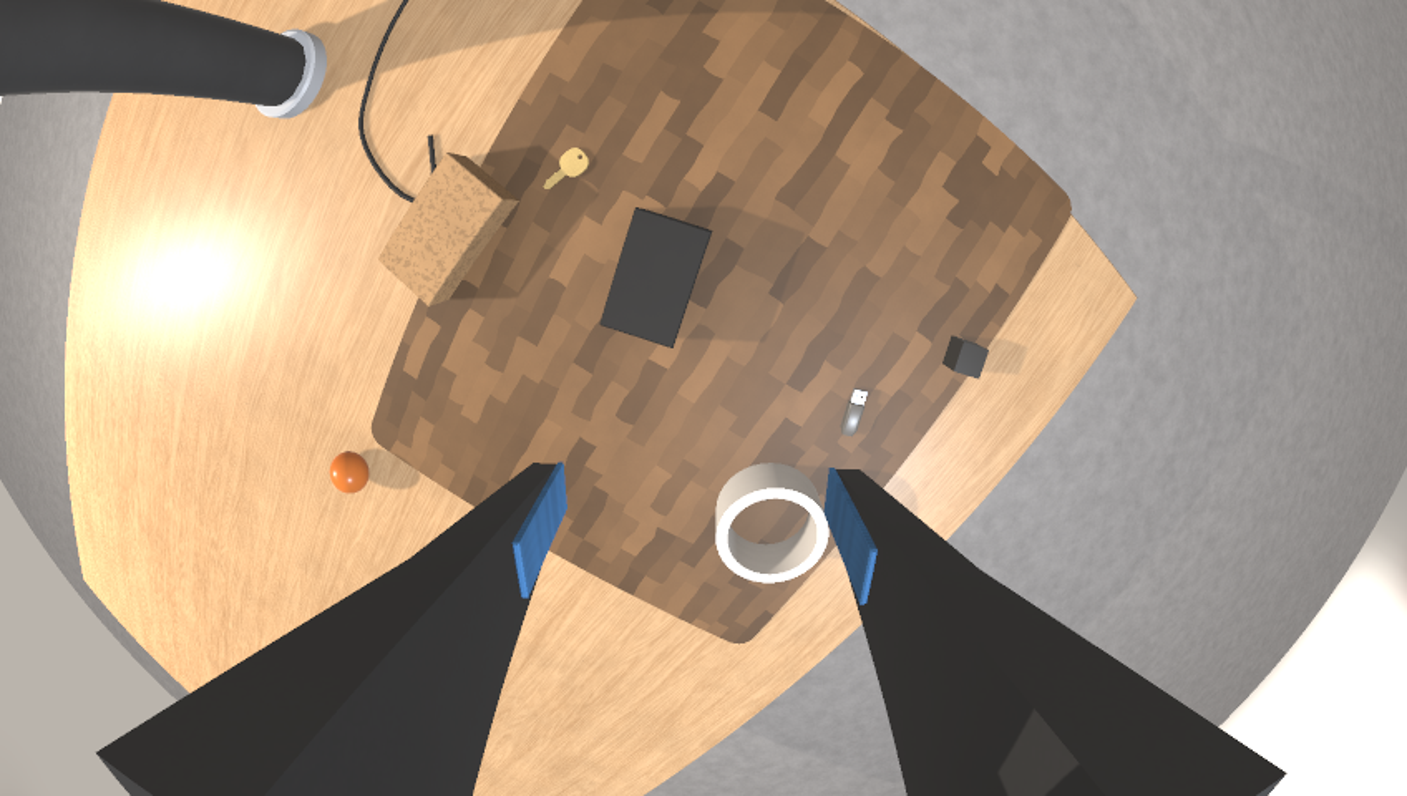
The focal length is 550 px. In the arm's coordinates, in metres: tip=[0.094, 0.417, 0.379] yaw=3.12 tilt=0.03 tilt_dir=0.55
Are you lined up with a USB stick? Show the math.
USB stick: at (853, 412)
Where the gripper would land: (711, 291)
Error right in the picture: about 0.122 m
Error up in the picture: about -0.094 m
Picture right, in the arm's axes = (cos(yaw), sin(yaw)) = (cos(3.12), sin(3.12)) = (-1.000, 0.022)
Picture up, in the arm's axes = (-sin(yaw), cos(yaw)) = (-0.022, -1.000)
Move = error right * picture right + error up * picture up = 0.122 * (-1.000, 0.022) + (-0.094) * (-0.022, -1.000) = (-0.120, 0.097) m
New position = tip + move = (0.094, 0.417) + (-0.120, 0.097) = (-0.026, 0.514) m
Length of the move = sqrt((-0.120)^2 + 0.097^2) = 0.154 m
Lined up (within 0.02 m)? 0.154 >= 0.02, so no
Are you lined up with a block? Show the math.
Block: at (654, 277)
Where the gripper would land: (711, 291)
Error right in the picture: about -0.041 m
Error up in the picture: about 0.014 m
Picture right, in the arm's axes = (cos(yaw), sin(yaw)) = (cos(3.12), sin(3.12)) = (-1.000, 0.022)
Picture up, in the arm's axes = (-sin(yaw), cos(yaw)) = (-0.022, -1.000)
Move = error right * picture right + error up * picture up = -0.041 * (-1.000, 0.022) + 0.014 * (-0.022, -1.000) = (0.041, -0.015) m
New position = tip + move = (0.094, 0.417) + (0.041, -0.015) = (0.135, 0.402) m
Length of the move = sqrt(0.041^2 + (-0.015)^2) = 0.044 m
Lined up (within 0.02 m)? 0.044 >= 0.02, so no
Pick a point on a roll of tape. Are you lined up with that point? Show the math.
Roll of tape: at (782, 553)
Where the gripper would land: (711, 291)
Error right in the picture: about 0.072 m
Error up in the picture: about -0.230 m
Picture right, in the arm's axes = (cos(yaw), sin(yaw)) = (cos(3.12), sin(3.12)) = (-1.000, 0.022)
Picture up, in the arm's axes = (-sin(yaw), cos(yaw)) = (-0.022, -1.000)
Move = error right * picture right + error up * picture up = 0.072 * (-1.000, 0.022) + (-0.230) * (-0.022, -1.000) = (-0.067, 0.232) m
New position = tip + move = (0.094, 0.417) + (-0.067, 0.232) = (0.027, 0.649) m
Length of the move = sqrt((-0.067)^2 + 0.232^2) = 0.241 m
Lined up (within 0.02 m)? 0.241 >= 0.02, so no
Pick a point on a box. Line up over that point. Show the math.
Box: at (447, 228)
Where the gripper would land: (711, 291)
Error right in the picture: about -0.205 m
Error up in the picture: about 0.056 m
Picture right, in the arm's axes = (cos(yaw), sin(yaw)) = (cos(3.12), sin(3.12)) = (-1.000, 0.022)
Picture up, in the arm's axes = (-sin(yaw), cos(yaw)) = (-0.022, -1.000)
Move = error right * picture right + error up * picture up = -0.205 * (-1.000, 0.022) + 0.056 * (-0.022, -1.000) = (0.204, -0.061) m
New position = tip + move = (0.094, 0.417) + (0.204, -0.061) = (0.298, 0.356) m
Length of the move = sqrt(0.204^2 + (-0.061)^2) = 0.213 m
Lined up already (within 0.02 m)? 0.213 >= 0.02, so no
